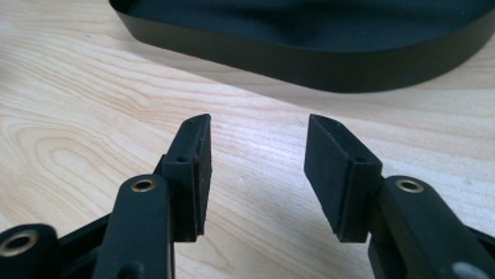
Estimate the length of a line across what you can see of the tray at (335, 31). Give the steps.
Actual size ~ 23.6 cm
Opposite edges: (130, 31), (494, 31)
Apparent size = 494 - 130 = 364 px
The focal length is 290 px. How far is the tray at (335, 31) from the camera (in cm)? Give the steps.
Distance from the camera = focal length * actual size / apparent size = 290 * 23.6 / 364 = 18.8 cm
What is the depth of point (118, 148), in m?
0.18
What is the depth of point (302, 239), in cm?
12.2
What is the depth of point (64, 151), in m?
0.19
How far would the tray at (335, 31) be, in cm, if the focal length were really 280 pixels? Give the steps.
Distance from the camera = focal length * actual size / apparent size = 280 * 23.6 / 364 = 18.2 cm
